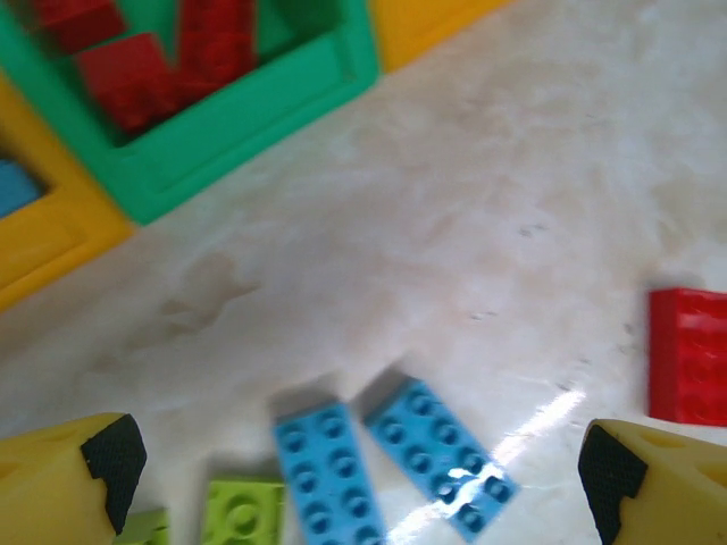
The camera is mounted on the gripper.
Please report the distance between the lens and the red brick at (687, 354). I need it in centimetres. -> 20.7 cm.
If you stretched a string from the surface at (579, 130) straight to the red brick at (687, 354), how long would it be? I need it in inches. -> 4.9 in.
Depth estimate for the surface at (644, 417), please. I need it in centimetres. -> 21.9 cm.
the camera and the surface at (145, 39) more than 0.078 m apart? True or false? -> True.
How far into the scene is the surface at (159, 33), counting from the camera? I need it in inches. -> 8.3 in.
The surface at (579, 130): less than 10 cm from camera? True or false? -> False.
